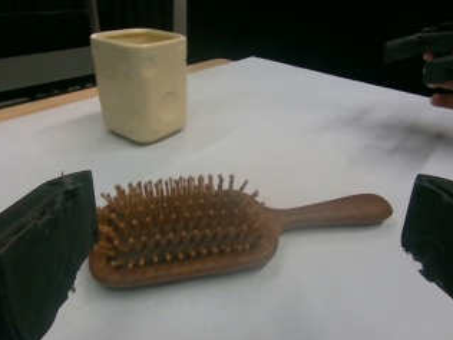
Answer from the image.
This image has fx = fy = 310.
Prompt: Looking at the picture, what's the actual width of the cup?
[A] 20.4 cm
[B] 4.6 cm
[C] 42.9 cm
[D] 9.7 cm
Response: [D] 9.7 cm

Prompt: In terms of depth, which comes first from the camera: the brush handle or the cup?
[A] the cup
[B] the brush handle
Response: [B] the brush handle

